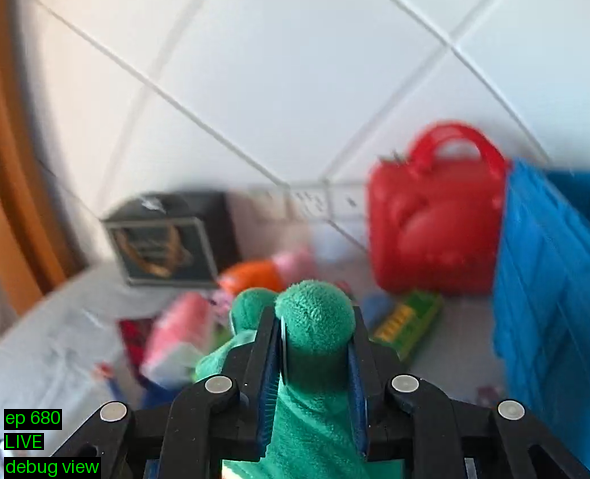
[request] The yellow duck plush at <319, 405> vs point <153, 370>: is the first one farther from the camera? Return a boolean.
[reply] false
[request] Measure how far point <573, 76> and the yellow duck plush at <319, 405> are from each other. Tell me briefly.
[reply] Looks like 703 mm.
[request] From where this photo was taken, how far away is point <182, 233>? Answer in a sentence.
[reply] It's roughly 668 mm from the lens.
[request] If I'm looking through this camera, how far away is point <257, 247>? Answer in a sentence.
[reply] It's about 791 mm away.
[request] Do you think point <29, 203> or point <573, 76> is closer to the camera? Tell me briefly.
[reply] Should be point <573, 76>.
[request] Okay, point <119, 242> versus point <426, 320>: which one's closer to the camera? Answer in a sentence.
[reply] Point <426, 320> is nearer.
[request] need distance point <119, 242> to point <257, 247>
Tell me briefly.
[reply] About 319 mm, straight-line.
